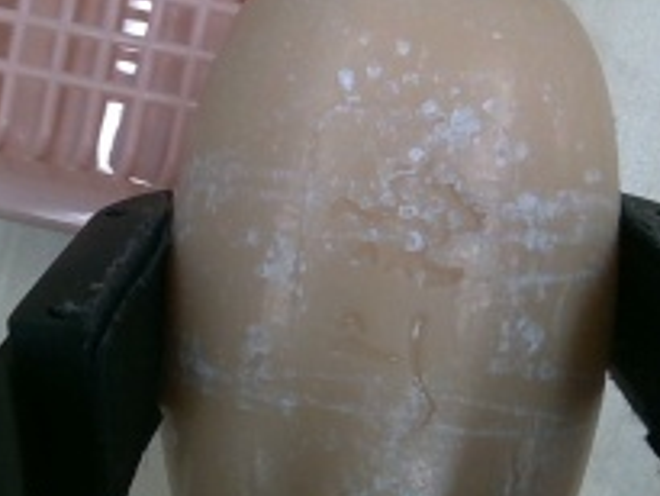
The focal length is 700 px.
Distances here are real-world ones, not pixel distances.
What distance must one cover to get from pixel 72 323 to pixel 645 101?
127 millimetres

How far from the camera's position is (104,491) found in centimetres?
7.1

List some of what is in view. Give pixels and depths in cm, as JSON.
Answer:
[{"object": "pink slatted soap dish", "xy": [40, 4], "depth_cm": 13.3}]

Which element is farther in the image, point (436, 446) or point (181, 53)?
point (181, 53)

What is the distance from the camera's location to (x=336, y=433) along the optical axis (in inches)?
3.00

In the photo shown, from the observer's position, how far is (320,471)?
0.08m

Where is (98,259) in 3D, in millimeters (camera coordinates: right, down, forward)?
(-26, 1, 78)

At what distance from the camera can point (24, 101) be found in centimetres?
13.5

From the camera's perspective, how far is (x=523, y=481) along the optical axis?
0.262ft

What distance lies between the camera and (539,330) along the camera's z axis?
0.08m

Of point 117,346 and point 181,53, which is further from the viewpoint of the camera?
point 181,53

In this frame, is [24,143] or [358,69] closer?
[358,69]

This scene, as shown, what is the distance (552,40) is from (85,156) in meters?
0.10

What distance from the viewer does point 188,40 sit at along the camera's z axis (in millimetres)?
136

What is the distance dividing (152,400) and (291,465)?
0.063 feet

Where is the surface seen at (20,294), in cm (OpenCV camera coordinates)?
(-6.9, 1.0, 15.5)

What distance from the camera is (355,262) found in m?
0.07
